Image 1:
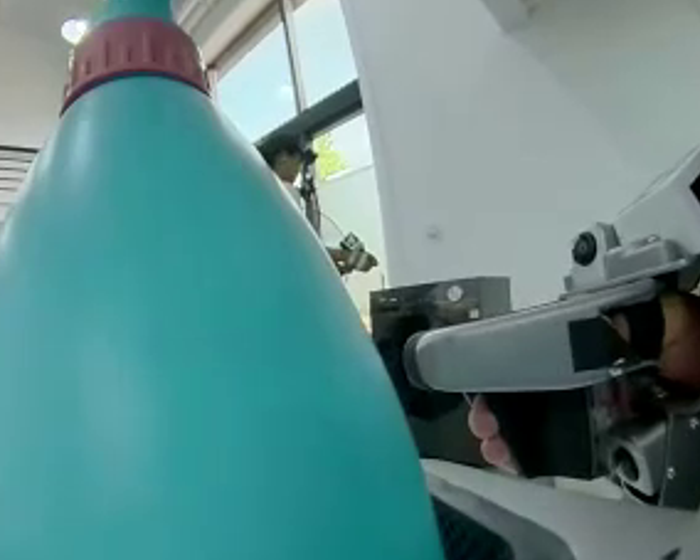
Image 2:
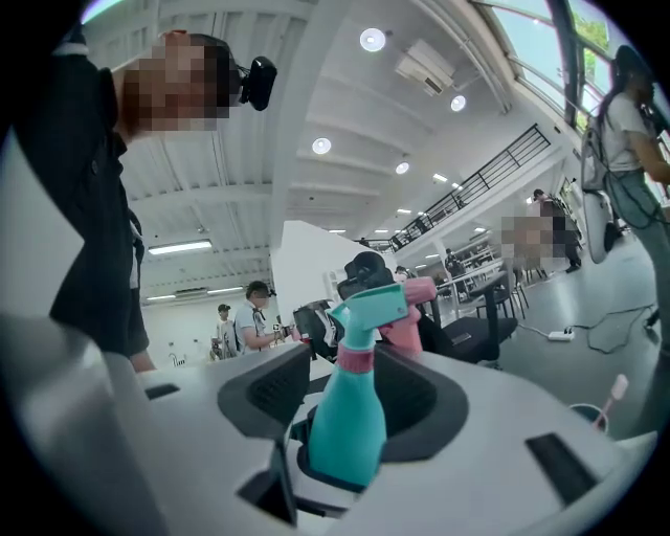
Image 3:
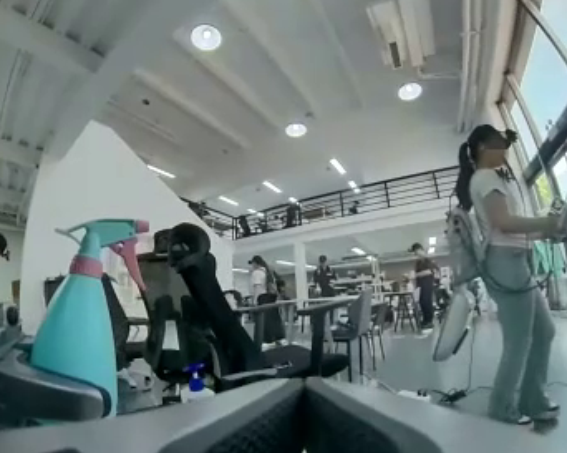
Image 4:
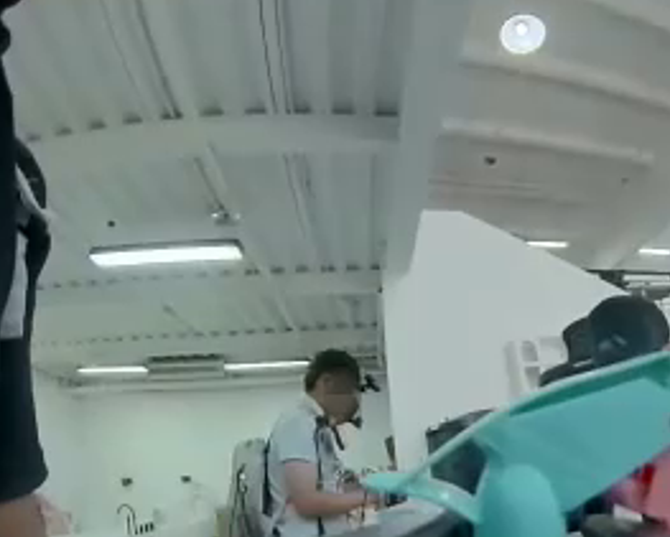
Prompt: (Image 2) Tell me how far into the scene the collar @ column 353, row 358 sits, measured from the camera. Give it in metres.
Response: 0.11

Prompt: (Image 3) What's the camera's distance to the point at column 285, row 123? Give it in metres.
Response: 7.11

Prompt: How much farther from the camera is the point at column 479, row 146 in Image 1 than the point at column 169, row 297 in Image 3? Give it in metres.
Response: 1.13

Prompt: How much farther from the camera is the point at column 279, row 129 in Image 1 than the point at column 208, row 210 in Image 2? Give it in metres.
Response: 1.88

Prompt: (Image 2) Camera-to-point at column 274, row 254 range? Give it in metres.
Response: 3.31

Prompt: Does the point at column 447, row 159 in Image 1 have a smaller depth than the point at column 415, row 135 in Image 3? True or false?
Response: true

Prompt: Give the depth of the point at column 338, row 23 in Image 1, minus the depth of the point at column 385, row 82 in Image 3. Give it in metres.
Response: -1.86

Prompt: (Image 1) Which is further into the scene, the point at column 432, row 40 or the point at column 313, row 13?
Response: point at column 313, row 13

